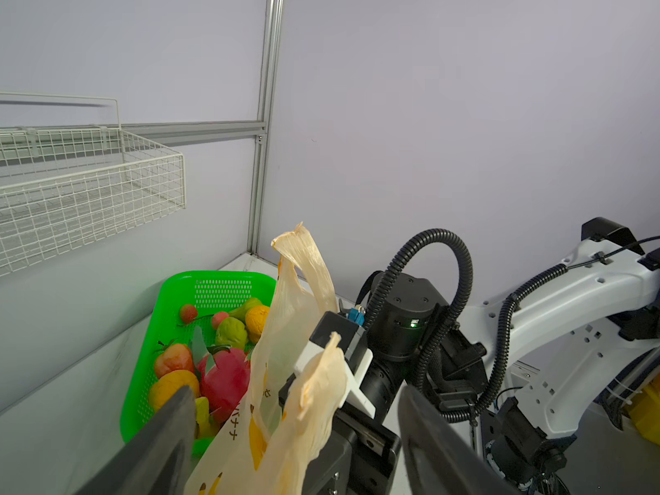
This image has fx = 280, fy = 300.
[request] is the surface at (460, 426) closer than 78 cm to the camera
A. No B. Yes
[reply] B
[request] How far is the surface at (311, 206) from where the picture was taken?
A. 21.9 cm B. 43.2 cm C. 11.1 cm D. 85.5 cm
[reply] D
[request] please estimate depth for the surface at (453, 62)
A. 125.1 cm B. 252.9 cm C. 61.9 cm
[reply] C
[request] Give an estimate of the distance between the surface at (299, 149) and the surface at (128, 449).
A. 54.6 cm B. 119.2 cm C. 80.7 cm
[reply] C
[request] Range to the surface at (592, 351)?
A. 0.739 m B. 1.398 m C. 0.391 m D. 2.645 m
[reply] C
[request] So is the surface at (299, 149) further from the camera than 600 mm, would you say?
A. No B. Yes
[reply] B
